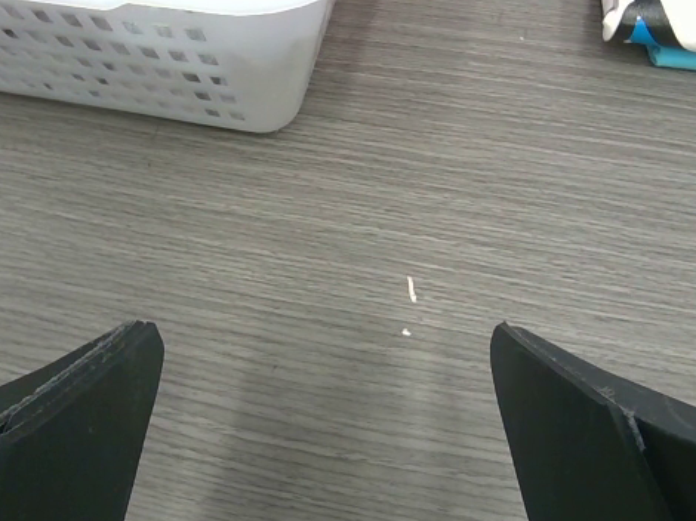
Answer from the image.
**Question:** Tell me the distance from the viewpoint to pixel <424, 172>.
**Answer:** around 0.244 m

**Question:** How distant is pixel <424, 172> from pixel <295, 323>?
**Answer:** around 0.085 m

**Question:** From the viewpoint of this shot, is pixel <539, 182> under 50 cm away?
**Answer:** yep

